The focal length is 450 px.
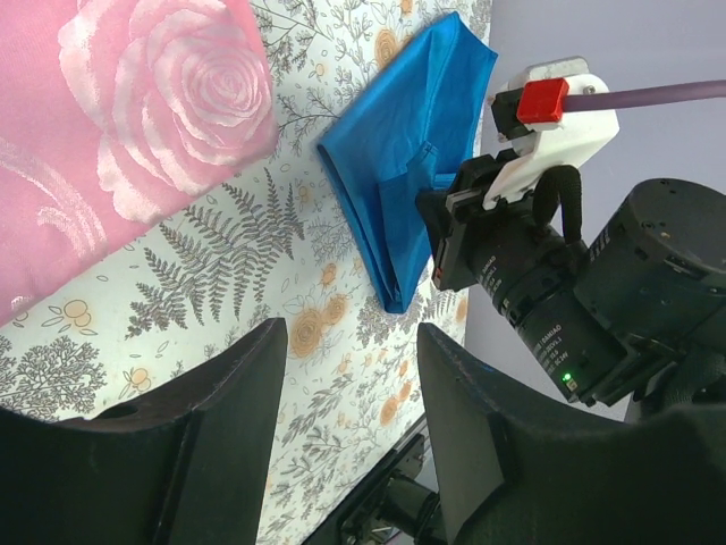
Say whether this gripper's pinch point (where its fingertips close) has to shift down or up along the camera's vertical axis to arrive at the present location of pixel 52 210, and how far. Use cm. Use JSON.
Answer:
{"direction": "up", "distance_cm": 4.8}

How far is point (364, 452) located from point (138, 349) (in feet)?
1.122

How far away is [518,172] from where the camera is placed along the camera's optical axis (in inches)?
9.11

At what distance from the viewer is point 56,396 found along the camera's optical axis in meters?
0.233

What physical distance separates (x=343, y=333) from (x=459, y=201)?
22.1 centimetres

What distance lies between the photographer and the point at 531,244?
0.841 ft

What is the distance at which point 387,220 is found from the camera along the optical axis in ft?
1.431

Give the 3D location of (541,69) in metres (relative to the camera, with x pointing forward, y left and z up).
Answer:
(0.212, -0.090, 0.099)

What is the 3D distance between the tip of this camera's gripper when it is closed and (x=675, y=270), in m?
0.128

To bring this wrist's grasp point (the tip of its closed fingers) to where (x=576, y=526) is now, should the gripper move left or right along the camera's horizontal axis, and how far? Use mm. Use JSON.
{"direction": "right", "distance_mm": 27}

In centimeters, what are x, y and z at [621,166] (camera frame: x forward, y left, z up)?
(56.6, -34.3, 14.2)

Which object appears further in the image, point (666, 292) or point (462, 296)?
point (462, 296)

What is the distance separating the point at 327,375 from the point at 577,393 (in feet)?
0.830

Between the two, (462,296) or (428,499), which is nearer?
(428,499)

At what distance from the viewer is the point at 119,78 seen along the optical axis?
21.6 cm

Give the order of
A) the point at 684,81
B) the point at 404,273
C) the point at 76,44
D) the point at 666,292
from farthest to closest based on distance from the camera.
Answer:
the point at 684,81
the point at 404,273
the point at 76,44
the point at 666,292

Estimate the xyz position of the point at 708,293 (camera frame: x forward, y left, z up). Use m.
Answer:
(0.171, -0.138, -0.007)

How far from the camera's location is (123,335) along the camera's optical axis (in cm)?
25.7

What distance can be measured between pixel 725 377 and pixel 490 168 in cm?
15.4

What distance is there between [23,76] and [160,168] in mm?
67

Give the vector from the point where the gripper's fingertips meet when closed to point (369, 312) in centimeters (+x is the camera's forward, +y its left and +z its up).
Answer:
(32.4, -1.7, -2.0)

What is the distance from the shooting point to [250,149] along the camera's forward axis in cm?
27.0

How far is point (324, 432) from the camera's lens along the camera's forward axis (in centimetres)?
45.2

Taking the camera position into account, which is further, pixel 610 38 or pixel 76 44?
pixel 610 38

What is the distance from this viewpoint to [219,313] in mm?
311

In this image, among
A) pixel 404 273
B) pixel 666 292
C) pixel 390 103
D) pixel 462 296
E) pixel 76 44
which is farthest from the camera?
pixel 462 296

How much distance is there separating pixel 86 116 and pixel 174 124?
0.042 metres
